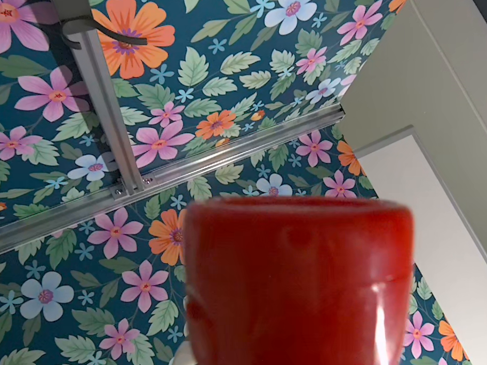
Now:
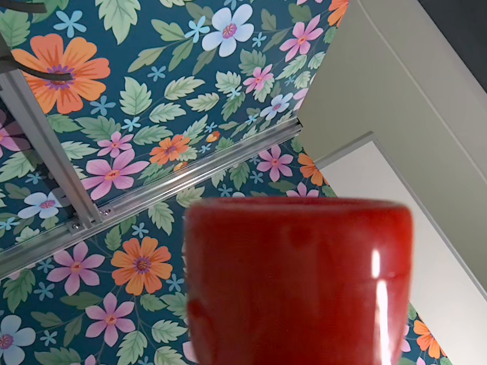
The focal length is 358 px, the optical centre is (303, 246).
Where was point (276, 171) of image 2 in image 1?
[314, 157]
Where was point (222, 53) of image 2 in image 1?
[282, 30]
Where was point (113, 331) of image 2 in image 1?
[146, 298]
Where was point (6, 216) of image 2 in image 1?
[56, 175]
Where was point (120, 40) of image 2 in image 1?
[189, 8]
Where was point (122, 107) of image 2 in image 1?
[179, 77]
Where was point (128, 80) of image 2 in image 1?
[189, 50]
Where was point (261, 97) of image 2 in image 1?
[310, 80]
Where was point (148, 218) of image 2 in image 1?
[187, 191]
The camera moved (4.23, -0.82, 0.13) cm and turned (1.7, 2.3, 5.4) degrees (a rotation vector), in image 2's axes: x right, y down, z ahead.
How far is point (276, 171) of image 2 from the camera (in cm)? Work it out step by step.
In image 1: (314, 157)
Lens distortion: small, but non-square pixels can throw off triangulation
Depth by eye ≈ 91.4 cm
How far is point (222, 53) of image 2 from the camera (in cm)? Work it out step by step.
In image 1: (282, 30)
Lens distortion: small, but non-square pixels can throw off triangulation
Depth by eye ≈ 55.5 cm
